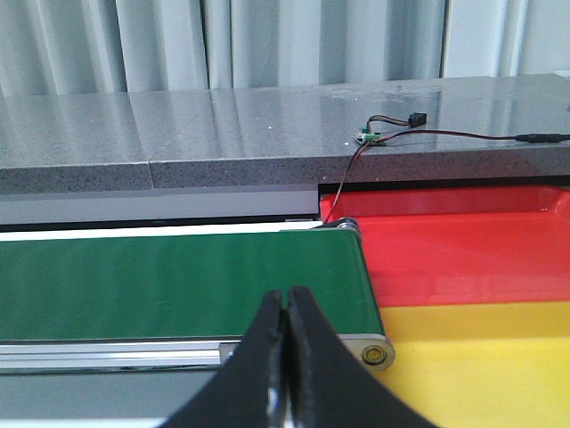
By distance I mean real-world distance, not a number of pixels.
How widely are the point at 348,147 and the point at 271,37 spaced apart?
2.422 ft

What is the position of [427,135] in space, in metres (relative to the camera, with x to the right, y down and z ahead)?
(0.202, -0.094, 0.615)

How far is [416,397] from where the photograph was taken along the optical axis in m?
0.321

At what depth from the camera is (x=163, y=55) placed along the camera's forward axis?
1.214m

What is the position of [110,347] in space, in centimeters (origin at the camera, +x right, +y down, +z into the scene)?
(-11.5, 9.6, 29.6)

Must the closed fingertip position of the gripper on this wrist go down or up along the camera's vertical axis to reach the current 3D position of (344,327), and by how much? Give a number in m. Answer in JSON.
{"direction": "down", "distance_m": 0.052}

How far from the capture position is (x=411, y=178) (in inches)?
22.11

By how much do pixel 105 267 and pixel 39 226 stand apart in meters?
0.323

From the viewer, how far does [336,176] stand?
56.7 cm

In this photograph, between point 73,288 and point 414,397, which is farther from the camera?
point 73,288

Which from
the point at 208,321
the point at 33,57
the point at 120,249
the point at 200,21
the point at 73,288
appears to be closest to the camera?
the point at 208,321

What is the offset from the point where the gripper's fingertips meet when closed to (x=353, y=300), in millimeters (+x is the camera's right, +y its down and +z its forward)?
(49, 39, 207)

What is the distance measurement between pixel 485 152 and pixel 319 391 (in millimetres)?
541

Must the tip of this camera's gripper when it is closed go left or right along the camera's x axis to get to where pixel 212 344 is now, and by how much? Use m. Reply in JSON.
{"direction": "left", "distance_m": 0.049}

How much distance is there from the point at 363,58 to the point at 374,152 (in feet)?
2.324

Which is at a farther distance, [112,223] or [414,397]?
[112,223]

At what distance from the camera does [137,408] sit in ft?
1.055

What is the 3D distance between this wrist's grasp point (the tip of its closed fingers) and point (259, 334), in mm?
30

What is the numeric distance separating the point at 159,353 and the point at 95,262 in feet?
0.452

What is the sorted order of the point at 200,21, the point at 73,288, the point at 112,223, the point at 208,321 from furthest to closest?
1. the point at 200,21
2. the point at 112,223
3. the point at 73,288
4. the point at 208,321

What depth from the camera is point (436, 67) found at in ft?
3.773

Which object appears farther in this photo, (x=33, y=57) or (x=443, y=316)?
(x=33, y=57)

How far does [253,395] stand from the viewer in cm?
6.8

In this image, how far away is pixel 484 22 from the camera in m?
1.074

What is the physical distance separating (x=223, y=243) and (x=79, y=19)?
1069 mm

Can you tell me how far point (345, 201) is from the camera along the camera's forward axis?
0.582m

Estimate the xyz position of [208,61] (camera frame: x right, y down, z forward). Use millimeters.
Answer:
(-201, -389, 1209)
